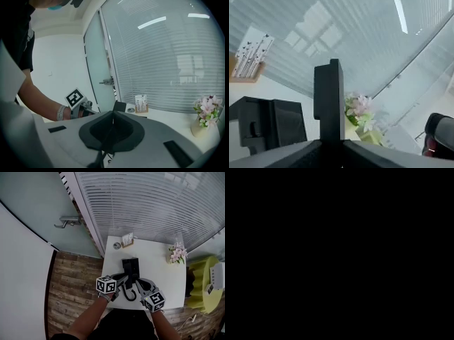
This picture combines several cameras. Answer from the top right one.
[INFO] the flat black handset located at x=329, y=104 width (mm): 26
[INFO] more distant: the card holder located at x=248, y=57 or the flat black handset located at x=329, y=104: card holder
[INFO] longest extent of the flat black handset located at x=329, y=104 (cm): 6.7
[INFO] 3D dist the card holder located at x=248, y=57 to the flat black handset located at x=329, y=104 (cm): 27.4
